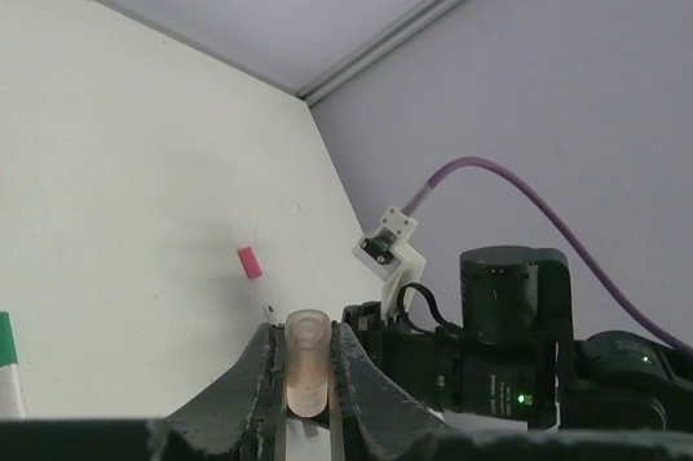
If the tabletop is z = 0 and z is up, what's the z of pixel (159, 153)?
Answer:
Pixel (159, 153) is 0.0 centimetres above the tabletop.
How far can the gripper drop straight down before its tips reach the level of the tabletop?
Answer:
The fingertips are 20.1 centimetres off the tabletop.
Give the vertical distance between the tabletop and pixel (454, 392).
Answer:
Pixel (454, 392) is 15.4 centimetres above the tabletop.
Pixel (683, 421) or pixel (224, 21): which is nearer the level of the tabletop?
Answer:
The one that's lower is pixel (224, 21).
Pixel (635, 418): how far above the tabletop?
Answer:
Pixel (635, 418) is 25.3 centimetres above the tabletop.
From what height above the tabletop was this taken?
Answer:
The camera is 27.9 centimetres above the tabletop.
